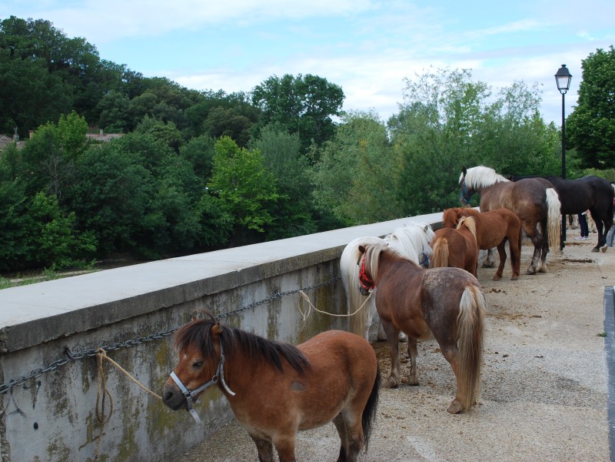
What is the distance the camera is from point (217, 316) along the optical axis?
4.49 meters

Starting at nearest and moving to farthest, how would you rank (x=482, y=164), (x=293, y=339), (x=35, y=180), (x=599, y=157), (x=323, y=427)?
1. (x=323, y=427)
2. (x=293, y=339)
3. (x=482, y=164)
4. (x=599, y=157)
5. (x=35, y=180)

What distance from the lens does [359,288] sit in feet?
20.6

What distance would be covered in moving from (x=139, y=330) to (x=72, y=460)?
33.2 inches

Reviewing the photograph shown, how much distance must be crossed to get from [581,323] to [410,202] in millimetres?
16819

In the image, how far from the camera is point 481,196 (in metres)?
13.8

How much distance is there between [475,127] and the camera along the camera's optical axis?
33011mm

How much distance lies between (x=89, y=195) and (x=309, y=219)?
24.4m

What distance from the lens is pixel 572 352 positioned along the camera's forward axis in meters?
6.75

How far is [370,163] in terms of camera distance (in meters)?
34.8

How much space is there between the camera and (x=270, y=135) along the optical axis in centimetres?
7057

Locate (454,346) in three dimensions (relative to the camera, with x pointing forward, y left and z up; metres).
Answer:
(4.87, -1.23, -0.96)

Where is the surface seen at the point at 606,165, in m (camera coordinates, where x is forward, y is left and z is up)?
(36.20, -18.51, 4.02)

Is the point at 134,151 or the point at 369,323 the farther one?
the point at 134,151

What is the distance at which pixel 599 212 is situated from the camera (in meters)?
14.9

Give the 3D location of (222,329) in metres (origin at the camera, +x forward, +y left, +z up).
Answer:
(2.97, 0.44, -0.51)

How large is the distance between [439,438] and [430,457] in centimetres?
35

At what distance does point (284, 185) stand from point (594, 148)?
36856mm

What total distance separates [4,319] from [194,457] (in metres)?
1.76

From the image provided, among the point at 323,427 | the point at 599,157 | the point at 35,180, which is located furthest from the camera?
the point at 35,180

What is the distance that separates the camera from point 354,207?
3598cm

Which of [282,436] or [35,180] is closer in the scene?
[282,436]

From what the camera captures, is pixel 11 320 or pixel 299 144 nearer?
pixel 11 320
